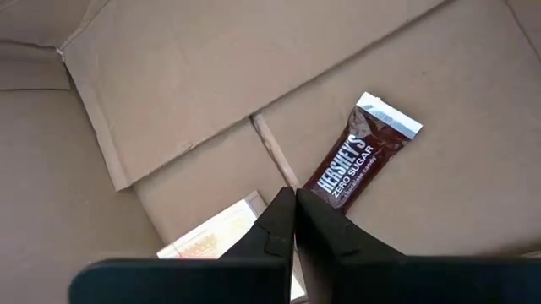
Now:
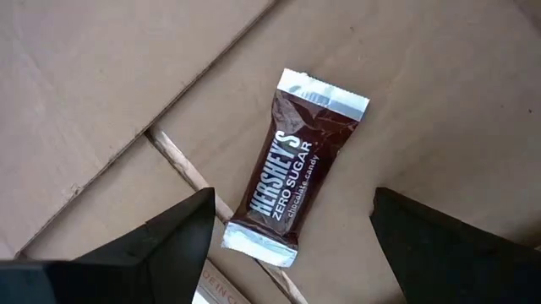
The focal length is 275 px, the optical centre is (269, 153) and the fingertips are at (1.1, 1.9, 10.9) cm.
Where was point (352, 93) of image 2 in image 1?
[411, 118]
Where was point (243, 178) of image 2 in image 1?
[315, 162]
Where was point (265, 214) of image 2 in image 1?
[327, 191]
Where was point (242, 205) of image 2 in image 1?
[311, 181]
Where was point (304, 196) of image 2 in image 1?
[359, 183]
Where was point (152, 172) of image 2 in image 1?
[246, 145]
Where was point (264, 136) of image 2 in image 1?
[338, 135]
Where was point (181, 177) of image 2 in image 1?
[267, 153]
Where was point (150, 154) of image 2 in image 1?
[248, 132]
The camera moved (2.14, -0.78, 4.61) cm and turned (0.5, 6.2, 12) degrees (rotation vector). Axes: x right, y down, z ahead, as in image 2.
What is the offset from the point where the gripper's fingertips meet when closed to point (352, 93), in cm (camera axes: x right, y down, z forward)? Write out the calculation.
In image 1: (411, 118)
Lens distortion: small
Without the rotation = (411, 118) rotated by (-0.5, -6.2, -12) degrees = (366, 98)
Disparity in x = 366 - 352 = 14 px
Pixels from centre = 366 - 269 = 97 px
Depth = (focal length · move right - pixels from centre · move ahead) / disparity = (275 · 2.14 - 97 · 4.61) / 14 = (588.5 - 447.17) / 14 = 141.33 / 14 = 10.1 cm
Right of the camera = (x - centre x) · depth / focal length = (352 - 269) · 10.1 / 275 = 3.0 cm
Down from the camera = (y - centre y) · depth / focal length = (93 - 153) · 10.1 / 275 = -2.2 cm
From the fingertips = (right, down, depth) - fingertips = (3.0, -2.2, 10.1) - (1.1, 1.9, 10.9) = (1.9, -4.1, -0.8) cm
Is that point where the fingertips would close? no
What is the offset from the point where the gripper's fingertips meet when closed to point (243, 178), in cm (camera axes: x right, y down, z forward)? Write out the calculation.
In image 1: (315, 162)
Lens distortion: small
Without the rotation = (315, 162) rotated by (-0.5, -6.2, -12) degrees = (286, 158)
Disparity in x = 286 - 243 = 43 px
Pixels from centre = 286 - 269 = 17 px
Depth = (focal length · move right - pixels from centre · move ahead) / disparity = (275 · 2.14 - 17 · 4.61) / 43 = (588.5 - 78.37) / 43 = 510.13 / 43 = 11.9 cm
Right of the camera = (x - centre x) · depth / focal length = (243 - 269) · 11.9 / 275 = -1.1 cm
Down from the camera = (y - centre y) · depth / focal length = (178 - 153) · 11.9 / 275 = 1.1 cm
From the fingertips = (right, down, depth) - fingertips = (-1.1, 1.1, 11.9) - (1.1, 1.9, 10.9) = (-2.2, -0.8, 1.0) cm
Is that point where the fingertips would close? maybe
